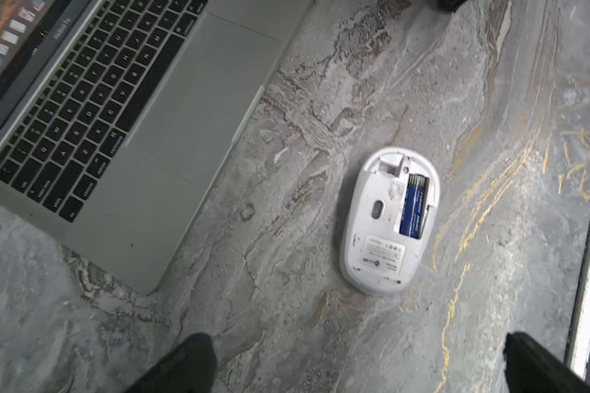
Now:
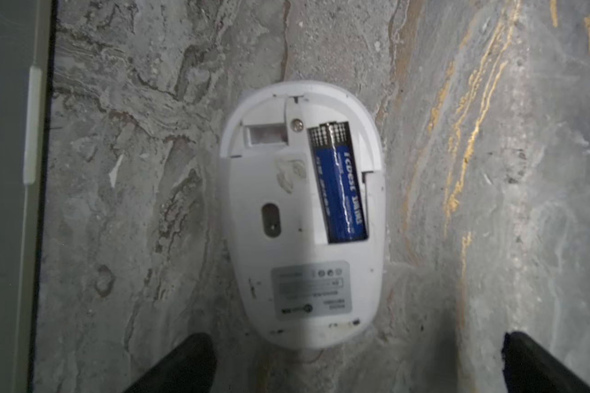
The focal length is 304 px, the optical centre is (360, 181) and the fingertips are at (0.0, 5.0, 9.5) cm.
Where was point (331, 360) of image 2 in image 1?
[367, 308]
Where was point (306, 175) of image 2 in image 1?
[402, 194]
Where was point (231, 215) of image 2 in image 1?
[360, 198]
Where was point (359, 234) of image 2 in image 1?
[414, 235]
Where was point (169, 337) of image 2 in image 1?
[274, 259]
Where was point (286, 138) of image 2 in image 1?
[396, 173]
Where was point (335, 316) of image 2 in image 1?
[389, 273]
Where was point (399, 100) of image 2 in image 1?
[451, 178]
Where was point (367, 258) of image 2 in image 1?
[416, 249]
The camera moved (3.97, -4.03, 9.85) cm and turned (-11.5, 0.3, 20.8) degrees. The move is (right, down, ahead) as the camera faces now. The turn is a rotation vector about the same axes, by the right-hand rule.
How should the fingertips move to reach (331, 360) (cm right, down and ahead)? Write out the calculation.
Match in image 1: (367, 308)
Lens distortion: small
Without the rotation = (367, 308) rotated by (11.5, -0.3, -20.8) degrees = (397, 233)
Parallax in y = 233 - 360 = -127 px
Pixels from centre = 233 - 181 = 52 px
Depth = (focal length * move down - pixels from centre * move ahead) / parallax = (304 * (-4.03) - 52 * 9.85) / (-127) = (-1225.12 - 512.2) / (-127) = -1737.32 / (-127) = 13.7 cm
Right of the camera ~ -1.3 cm
Down from the camera ~ 7.6 cm
Offset = (right, down, depth) - fingertips = (-1.3, 7.6, 13.7) - (0.0, 5.0, 9.5) = (-1.3, 2.6, 4.2) cm
Between the fingers? no
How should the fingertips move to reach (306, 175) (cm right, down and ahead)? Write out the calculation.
Match in image 1: (402, 194)
Lens distortion: small
Without the rotation = (402, 194) rotated by (11.5, -0.3, -20.8) degrees = (392, 118)
Parallax in x = 392 - 306 = 86 px
Pixels from centre = 392 - 360 = 32 px
Depth = (focal length * move right - pixels from centre * move ahead) / parallax = (304 * 3.97 - 32 * 9.85) / 86 = (1206.88 - 315.2) / 86 = 891.68 / 86 = 10.4 cm
Right of the camera = (x - centre x) * depth / focal length = (306 - 360) * 10.4 / 304 = -1.8 cm
Down from the camera = (y - centre y) * depth / focal length = (175 - 181) * 10.4 / 304 = -0.2 cm
Offset = (right, down, depth) - fingertips = (-1.8, -0.2, 10.4) - (0.0, 5.0, 9.5) = (-1.8, -5.2, 0.9) cm
Between the fingers? no
